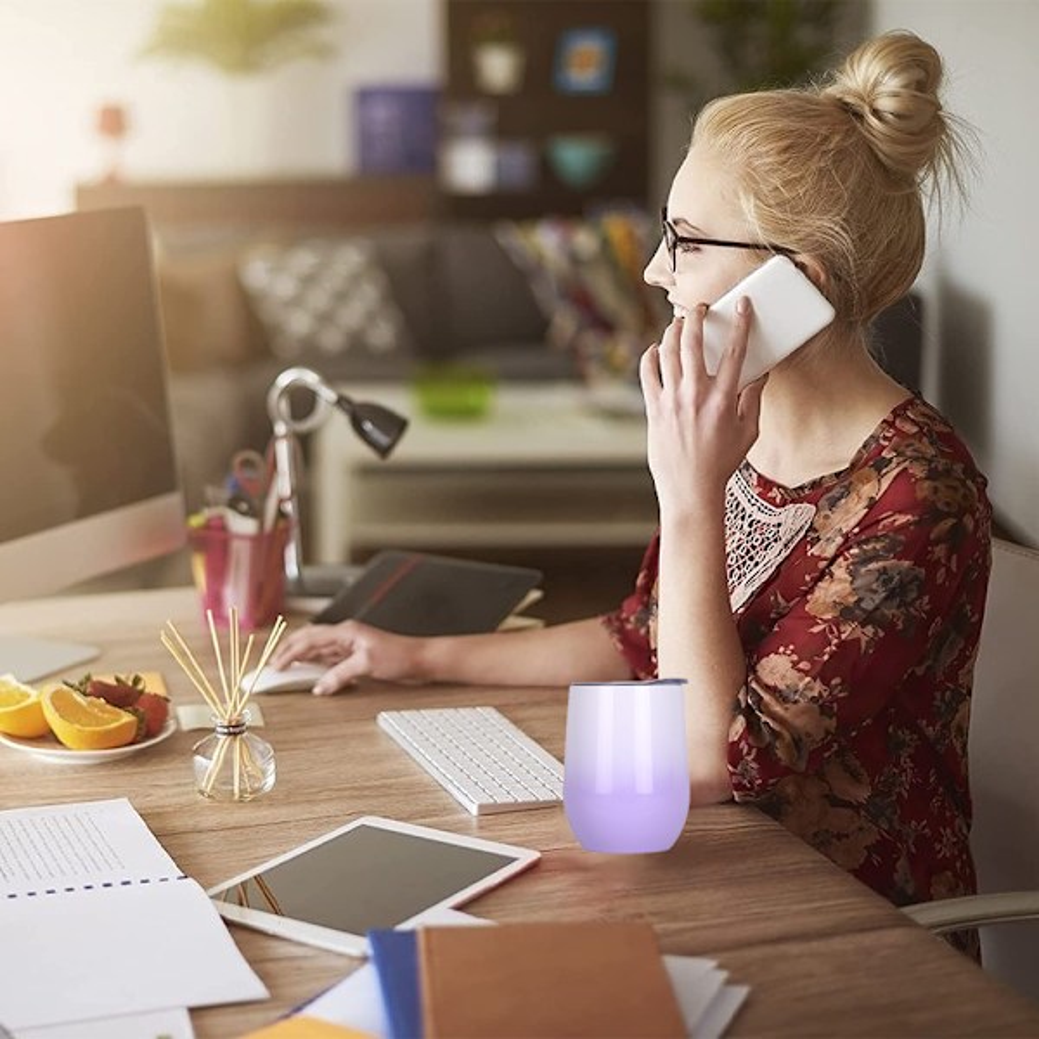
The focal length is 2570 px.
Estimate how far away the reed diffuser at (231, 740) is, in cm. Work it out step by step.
Opposite edges: (231, 609), (218, 799)
Actual span ~ 15.8 cm
Span in the image = sqrt((231 - 218)**2 + (799 - 609)**2) = 190 px
Distance from the camera = focal length * actual span / span in the image = 2570 * 15.8 / 190 = 213.7 cm
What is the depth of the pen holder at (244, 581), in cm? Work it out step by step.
Opposite edges: (220, 516), (220, 628)
Actual span ~ 11.8 cm
Span in the image = 628 - 516 = 112 px
Distance from the camera = focal length * actual span / span in the image = 2570 * 11.8 / 112 = 270.8 cm
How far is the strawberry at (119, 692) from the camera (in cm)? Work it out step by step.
Opposite edges: (86, 692), (145, 691)
Actual span ~ 5.2 cm
Span in the image = sqrt((145 - 86)**2 + (692 - 691)**2) = 59 px
Distance from the camera = focal length * actual span / span in the image = 2570 * 5.2 / 59 = 226.5 cm
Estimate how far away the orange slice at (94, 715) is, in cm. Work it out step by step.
Opposite edges: (40, 697), (136, 735)
Actual span ~ 9.0 cm
Span in the image = sqrt((136 - 40)**2 + (735 - 697)**2) = 103 px
Distance from the camera = focal length * actual span / span in the image = 2570 * 9.0 / 103 = 224.6 cm
